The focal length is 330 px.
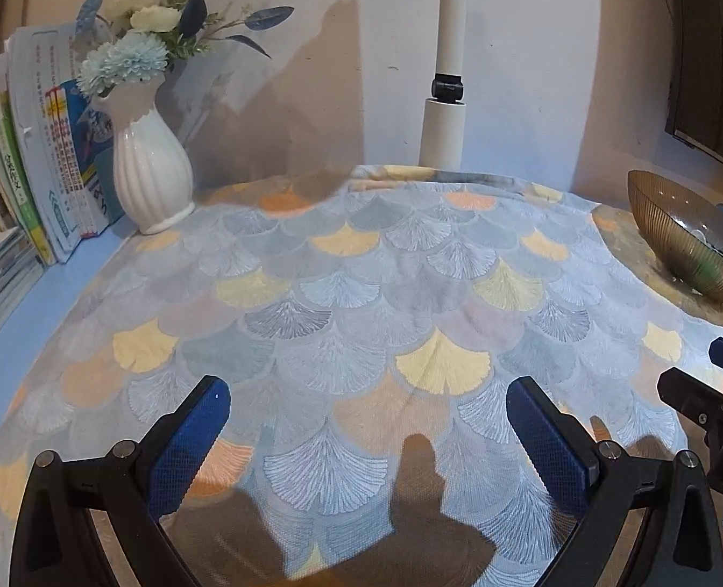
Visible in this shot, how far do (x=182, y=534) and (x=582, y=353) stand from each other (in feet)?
0.81

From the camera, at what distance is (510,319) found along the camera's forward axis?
20.8cm

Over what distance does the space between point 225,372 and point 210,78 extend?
0.39 m

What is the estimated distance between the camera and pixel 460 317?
210 mm

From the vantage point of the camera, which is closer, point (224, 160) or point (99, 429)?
point (99, 429)

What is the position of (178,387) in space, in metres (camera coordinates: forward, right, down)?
(0.160, -0.102, 0.053)

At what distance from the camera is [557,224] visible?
31.0cm

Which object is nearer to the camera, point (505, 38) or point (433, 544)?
point (433, 544)

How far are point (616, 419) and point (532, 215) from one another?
23.6 centimetres

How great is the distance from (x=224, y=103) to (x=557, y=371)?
0.47 m

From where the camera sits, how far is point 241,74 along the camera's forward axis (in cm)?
33.7

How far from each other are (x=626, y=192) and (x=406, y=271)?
491 mm

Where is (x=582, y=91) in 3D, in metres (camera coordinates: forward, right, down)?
(0.328, 0.318, -0.288)

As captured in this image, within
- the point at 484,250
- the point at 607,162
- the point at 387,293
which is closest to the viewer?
the point at 387,293

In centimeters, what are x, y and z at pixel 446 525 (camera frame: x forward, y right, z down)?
(11.1, 3.5, 9.9)

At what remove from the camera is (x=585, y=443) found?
64 mm

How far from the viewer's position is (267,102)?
0.36 m

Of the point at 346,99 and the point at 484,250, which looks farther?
the point at 346,99

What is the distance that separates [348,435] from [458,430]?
0.176 feet

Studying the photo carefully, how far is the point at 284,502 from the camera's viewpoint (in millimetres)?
119

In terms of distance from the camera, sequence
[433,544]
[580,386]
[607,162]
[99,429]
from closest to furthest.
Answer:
[433,544] → [99,429] → [580,386] → [607,162]

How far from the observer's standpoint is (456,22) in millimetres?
237

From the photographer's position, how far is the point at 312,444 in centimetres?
14.2
